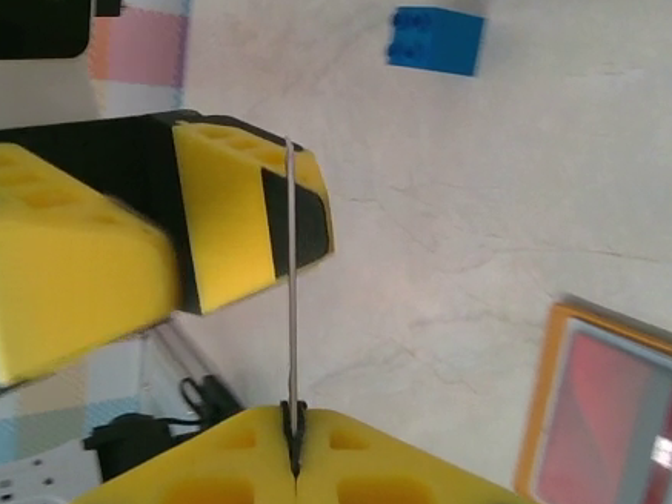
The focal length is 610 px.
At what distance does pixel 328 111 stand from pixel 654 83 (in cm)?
23.7

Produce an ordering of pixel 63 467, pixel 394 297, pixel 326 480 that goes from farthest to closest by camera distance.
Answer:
pixel 63 467
pixel 394 297
pixel 326 480

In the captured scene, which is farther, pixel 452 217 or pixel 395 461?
pixel 452 217

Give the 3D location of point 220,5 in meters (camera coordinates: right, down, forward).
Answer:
(-0.116, -0.250, 0.590)

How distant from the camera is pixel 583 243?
11.44 inches

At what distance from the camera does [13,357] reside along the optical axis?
10.7 centimetres

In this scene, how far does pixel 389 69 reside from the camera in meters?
0.392

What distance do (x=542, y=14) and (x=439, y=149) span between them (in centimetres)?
9.4

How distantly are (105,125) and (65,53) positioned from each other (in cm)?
2.3

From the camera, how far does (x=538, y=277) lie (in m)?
0.312

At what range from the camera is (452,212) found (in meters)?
0.356

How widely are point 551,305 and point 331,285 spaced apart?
0.613 ft

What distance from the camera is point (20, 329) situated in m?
0.106

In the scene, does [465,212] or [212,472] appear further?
[465,212]

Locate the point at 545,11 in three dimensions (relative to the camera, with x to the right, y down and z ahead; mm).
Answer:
(103, -119, 298)

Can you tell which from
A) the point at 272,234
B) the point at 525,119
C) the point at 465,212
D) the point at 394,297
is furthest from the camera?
the point at 394,297

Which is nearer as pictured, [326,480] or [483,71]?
[326,480]

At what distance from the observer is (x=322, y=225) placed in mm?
142

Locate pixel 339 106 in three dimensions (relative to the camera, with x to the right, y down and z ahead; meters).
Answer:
(0.002, -0.106, 0.438)

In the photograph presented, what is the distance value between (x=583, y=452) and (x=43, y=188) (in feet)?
0.853

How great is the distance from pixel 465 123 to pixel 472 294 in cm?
9.6

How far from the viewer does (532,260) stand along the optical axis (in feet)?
1.030

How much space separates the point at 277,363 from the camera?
1.731ft
